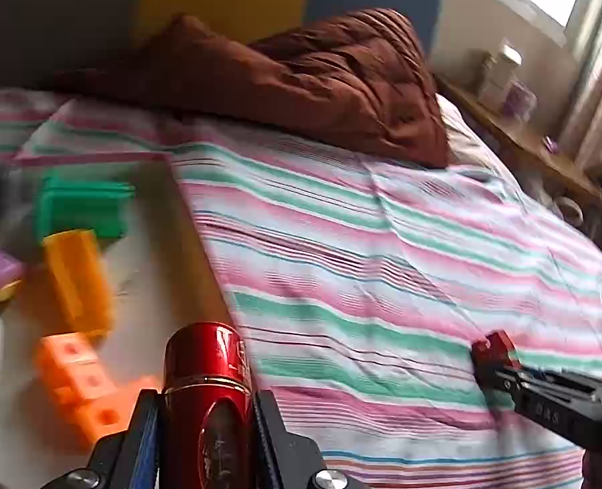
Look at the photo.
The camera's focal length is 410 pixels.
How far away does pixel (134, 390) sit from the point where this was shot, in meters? 0.163 meters
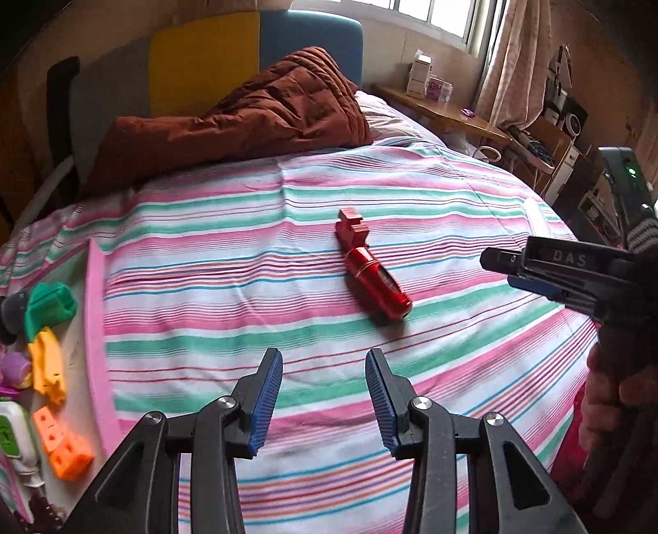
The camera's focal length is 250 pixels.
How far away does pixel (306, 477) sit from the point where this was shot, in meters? 0.122 meters
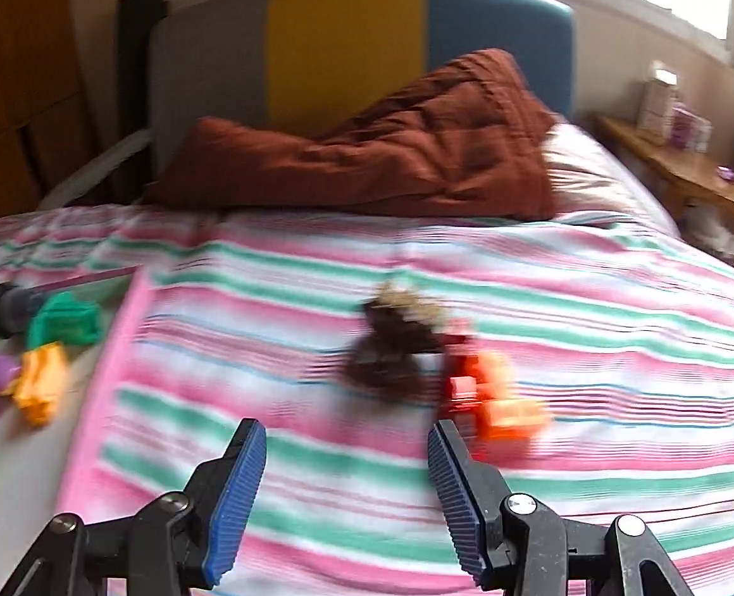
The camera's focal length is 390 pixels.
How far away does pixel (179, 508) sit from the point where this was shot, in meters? 0.068 meters
